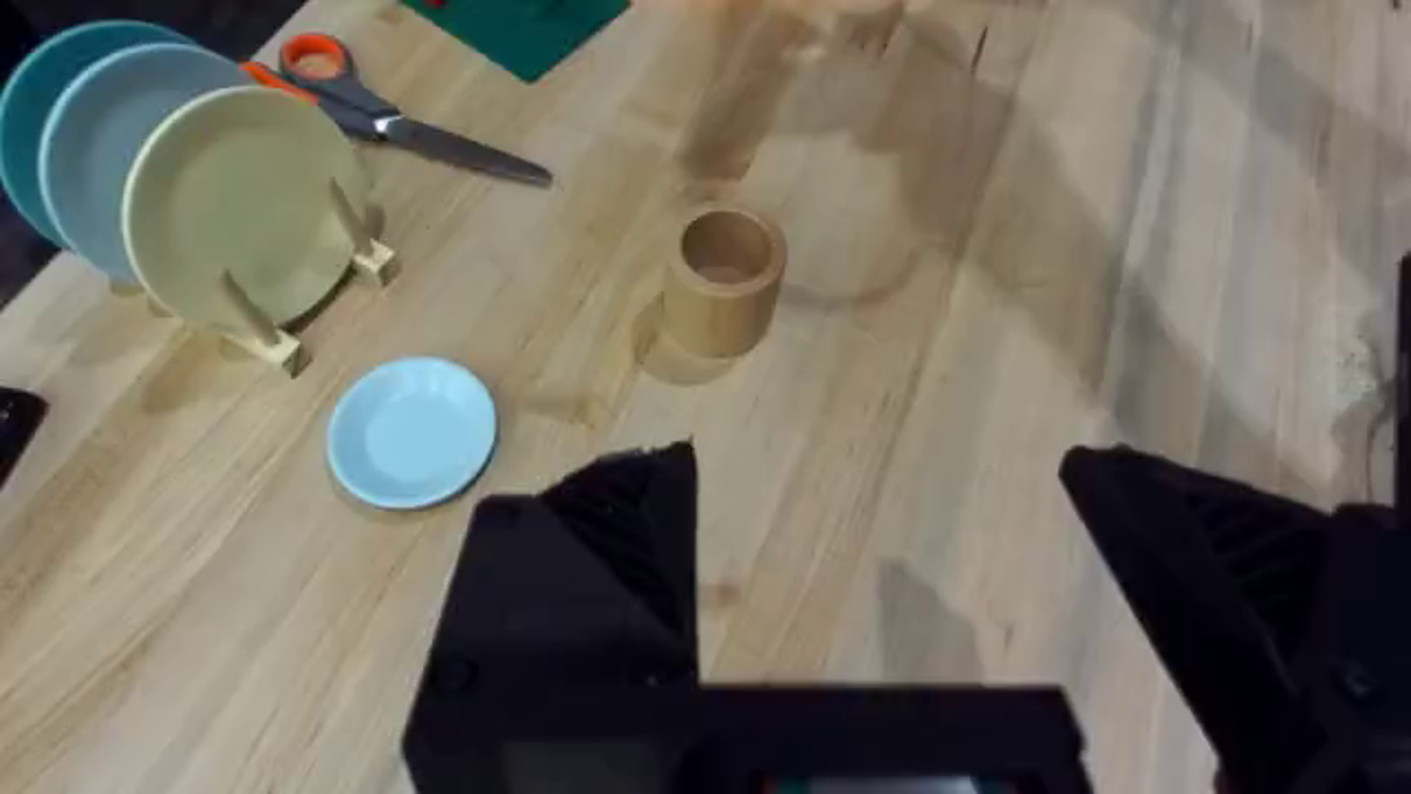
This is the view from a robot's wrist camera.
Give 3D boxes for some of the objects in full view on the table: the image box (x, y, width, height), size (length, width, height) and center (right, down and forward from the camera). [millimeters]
1. wooden cup: [664, 203, 123, 154], [60, 54, 57], [10, -55, 409] mm

